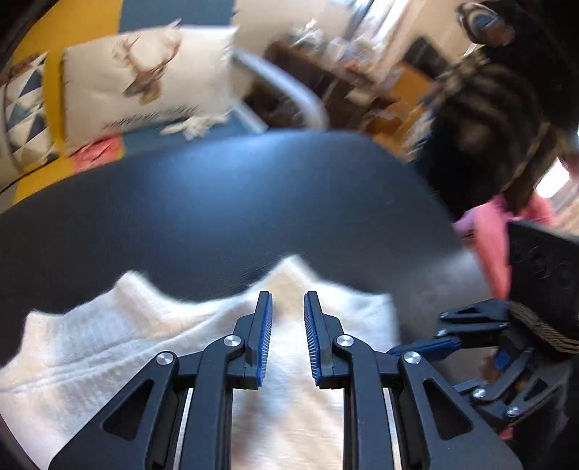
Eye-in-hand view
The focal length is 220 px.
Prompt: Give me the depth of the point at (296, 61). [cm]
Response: It's 83.7 centimeters away.

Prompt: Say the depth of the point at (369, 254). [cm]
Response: It's 18.7 centimeters away.

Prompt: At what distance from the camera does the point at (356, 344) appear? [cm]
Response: It's roughly 7.2 centimeters from the lens.

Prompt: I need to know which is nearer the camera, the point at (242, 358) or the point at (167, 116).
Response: The point at (242, 358), it seems.

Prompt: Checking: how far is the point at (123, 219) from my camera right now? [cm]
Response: Depth: 13.1 centimeters.

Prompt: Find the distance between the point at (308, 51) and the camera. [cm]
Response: It's 77.8 centimeters away.

